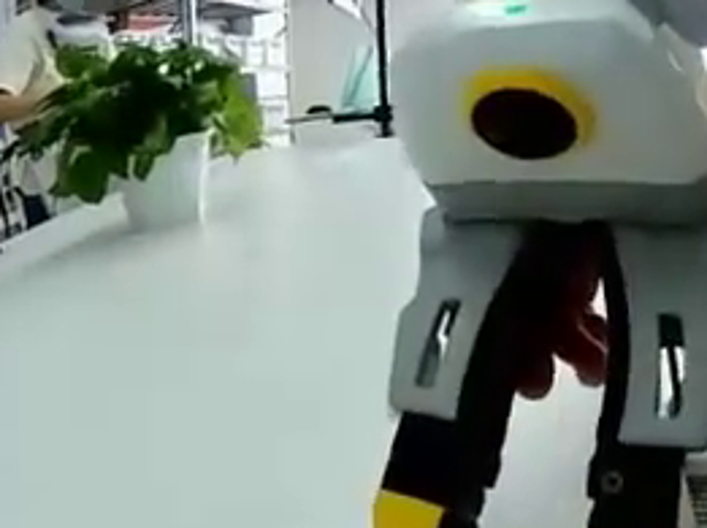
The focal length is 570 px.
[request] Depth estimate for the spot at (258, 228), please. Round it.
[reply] 28 in
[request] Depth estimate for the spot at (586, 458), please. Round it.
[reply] 8 in
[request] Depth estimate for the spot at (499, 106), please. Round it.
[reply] 4 in
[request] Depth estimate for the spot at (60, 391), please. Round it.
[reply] 13 in
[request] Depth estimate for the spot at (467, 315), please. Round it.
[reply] 6 in
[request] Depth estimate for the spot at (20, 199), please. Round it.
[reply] 58 in
